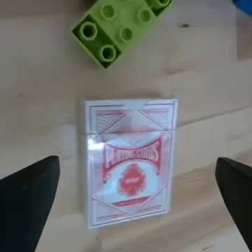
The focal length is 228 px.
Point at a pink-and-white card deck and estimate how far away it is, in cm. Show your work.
Position in the image: (131, 161)
Endpoints: (85, 163), (172, 162)
Apparent size = √((172 - 85)² + (163 - 162)²) = 87 px
Actual size ≈ 7.3 cm
Distance from the camera = focal length × actual size / apparent size = 228 × 7.3 / 87 = 19.1 cm
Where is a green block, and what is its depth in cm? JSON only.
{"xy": [118, 25], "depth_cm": 13.5}
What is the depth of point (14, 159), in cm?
15.2
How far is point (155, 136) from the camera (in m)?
0.180
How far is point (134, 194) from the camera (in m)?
0.189
